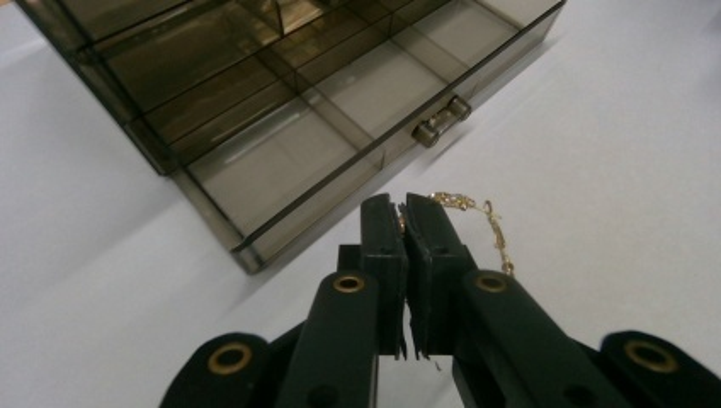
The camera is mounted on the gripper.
Query: i need the depth for the smoked box at x=281, y=102
(Unit: centimetres)
Result: About 20.0 centimetres
Query: Which has the larger distance to the camera, pixel x=295, y=162 or pixel x=131, y=97?
Result: Pixel x=295, y=162
Query: dist the smoked box at x=281, y=102 to pixel x=227, y=201, in centimetres?
Result: About 6.3 centimetres
Query: dist pixel x=458, y=335 to pixel x=99, y=330, in centimetres?
Result: About 14.5 centimetres
Query: Please verify whether the lens is less than 20 centimetres from pixel x=99, y=330. Return a boolean.
Result: True
